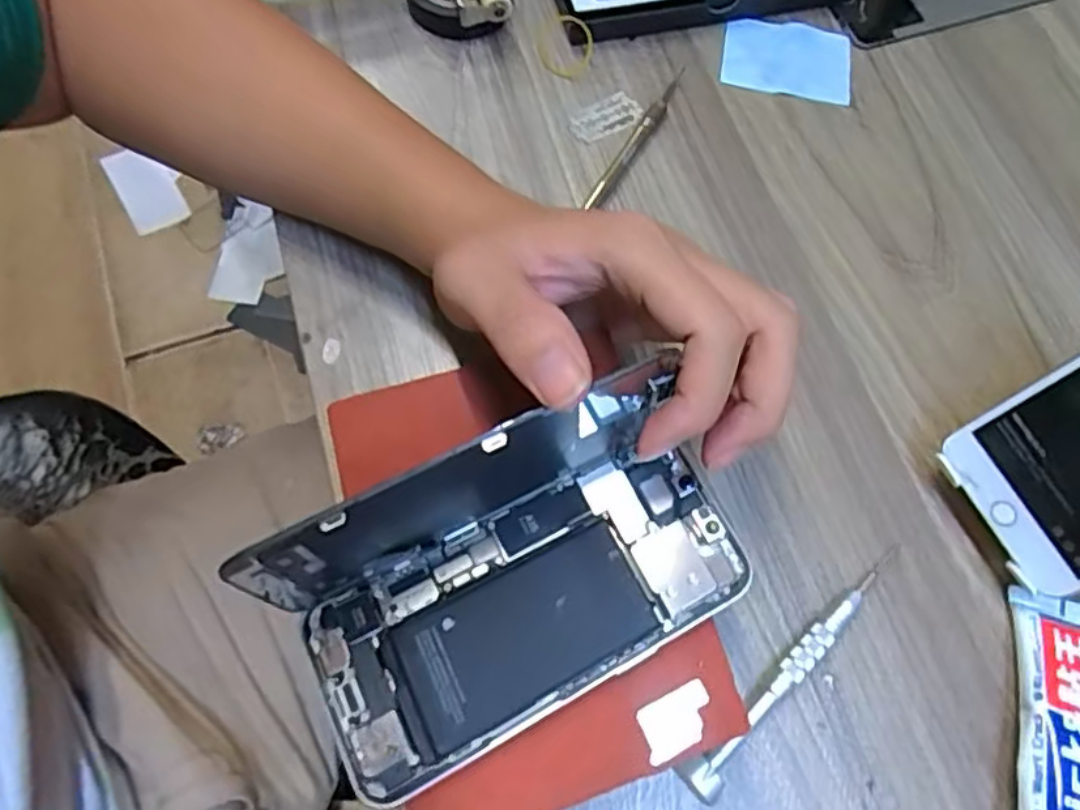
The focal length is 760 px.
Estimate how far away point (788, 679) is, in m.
0.291
